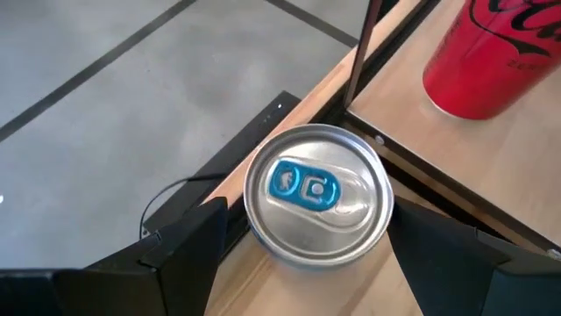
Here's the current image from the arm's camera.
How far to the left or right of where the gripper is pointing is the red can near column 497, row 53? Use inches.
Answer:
right: 4.5 inches
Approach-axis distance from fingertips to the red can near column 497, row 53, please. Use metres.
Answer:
~0.077 metres
